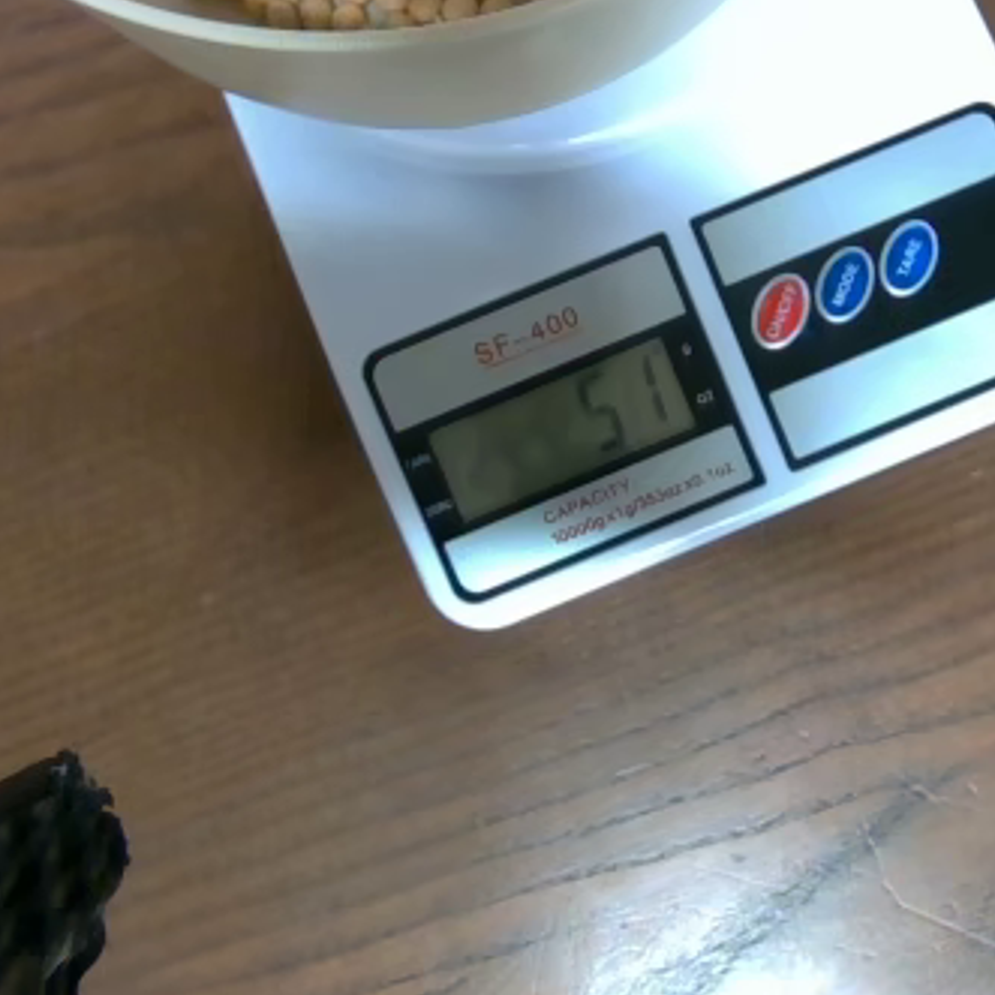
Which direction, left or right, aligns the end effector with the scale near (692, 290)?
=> right
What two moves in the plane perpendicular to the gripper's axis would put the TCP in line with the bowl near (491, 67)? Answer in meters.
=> 0.011 m left, 0.065 m up
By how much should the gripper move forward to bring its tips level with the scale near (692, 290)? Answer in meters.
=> 0.125 m
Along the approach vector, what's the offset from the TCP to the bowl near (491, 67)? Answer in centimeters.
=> 7.2 cm
